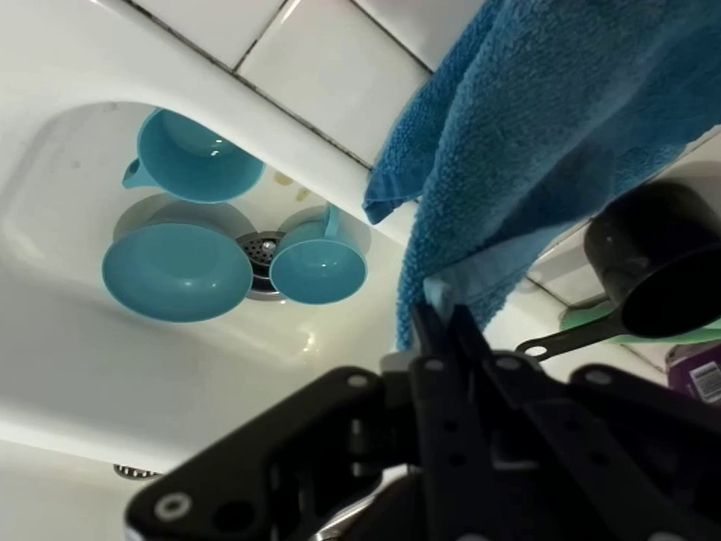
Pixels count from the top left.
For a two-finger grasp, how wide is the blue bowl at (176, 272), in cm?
The width of the blue bowl at (176, 272) is 14.5cm.

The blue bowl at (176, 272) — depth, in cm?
The distance from the camera to the blue bowl at (176, 272) is 56.6cm.

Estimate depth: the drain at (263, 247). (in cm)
From the viewpoint of this photo, the drain at (263, 247) is 56.0cm away.

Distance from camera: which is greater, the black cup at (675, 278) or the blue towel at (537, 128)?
From the camera's viewpoint, the farther of the black cup at (675, 278) and the blue towel at (537, 128) is the black cup.

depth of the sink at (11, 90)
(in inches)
The range from the camera to the sink at (11, 90) is 9.5in.

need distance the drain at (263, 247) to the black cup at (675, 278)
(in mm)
Between the drain at (263, 247) and the black cup at (675, 278), the distance is 366mm.

